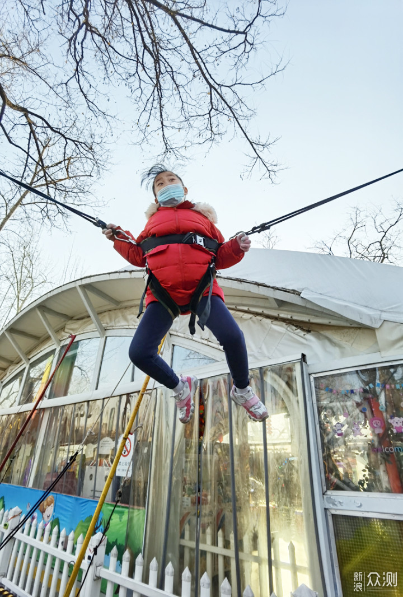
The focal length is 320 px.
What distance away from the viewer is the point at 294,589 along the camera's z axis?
2.30 metres

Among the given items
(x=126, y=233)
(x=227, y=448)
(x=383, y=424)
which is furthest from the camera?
(x=227, y=448)

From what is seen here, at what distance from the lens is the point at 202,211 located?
6.87 ft

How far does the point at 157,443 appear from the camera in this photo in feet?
11.4

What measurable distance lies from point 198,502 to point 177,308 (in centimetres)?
202

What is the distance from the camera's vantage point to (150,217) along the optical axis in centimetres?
215

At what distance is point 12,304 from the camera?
1227cm

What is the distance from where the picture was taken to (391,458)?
2391 millimetres

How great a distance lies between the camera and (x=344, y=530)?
239cm

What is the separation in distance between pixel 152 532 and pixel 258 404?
203 cm

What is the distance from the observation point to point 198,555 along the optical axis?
109 inches

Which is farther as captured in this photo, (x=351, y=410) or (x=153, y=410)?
(x=153, y=410)

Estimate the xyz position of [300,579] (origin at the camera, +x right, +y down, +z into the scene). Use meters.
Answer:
(0.71, 2.03, 2.31)

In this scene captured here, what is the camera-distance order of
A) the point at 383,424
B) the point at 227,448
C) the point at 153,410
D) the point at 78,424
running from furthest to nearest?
the point at 78,424 → the point at 153,410 → the point at 227,448 → the point at 383,424

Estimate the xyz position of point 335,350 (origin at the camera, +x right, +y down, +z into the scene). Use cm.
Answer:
(126, 49, 301)

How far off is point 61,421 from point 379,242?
36.1 feet

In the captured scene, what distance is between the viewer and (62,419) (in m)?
5.00

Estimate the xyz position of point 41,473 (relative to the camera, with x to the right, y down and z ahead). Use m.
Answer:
(-2.47, 2.69, 4.91)

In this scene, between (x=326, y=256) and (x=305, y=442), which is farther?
(x=326, y=256)

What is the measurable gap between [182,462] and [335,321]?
208cm

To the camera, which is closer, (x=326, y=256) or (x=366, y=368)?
(x=366, y=368)

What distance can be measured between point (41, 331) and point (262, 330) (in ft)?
16.8

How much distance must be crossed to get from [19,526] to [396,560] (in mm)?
3156
